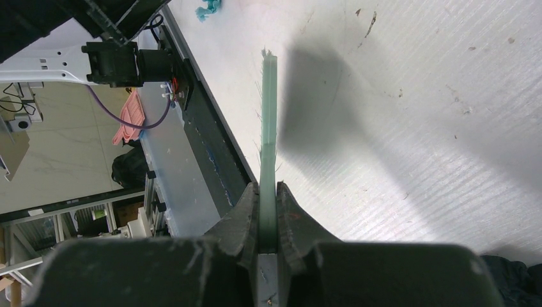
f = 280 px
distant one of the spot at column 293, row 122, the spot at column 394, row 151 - the spot at column 293, row 122
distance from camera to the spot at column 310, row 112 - 264 millimeters
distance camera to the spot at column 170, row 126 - 670 millimeters
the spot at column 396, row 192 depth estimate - 204 millimeters
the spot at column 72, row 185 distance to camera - 2461 millimeters
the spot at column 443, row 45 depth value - 163 millimeters
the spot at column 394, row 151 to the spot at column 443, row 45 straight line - 75 millimeters
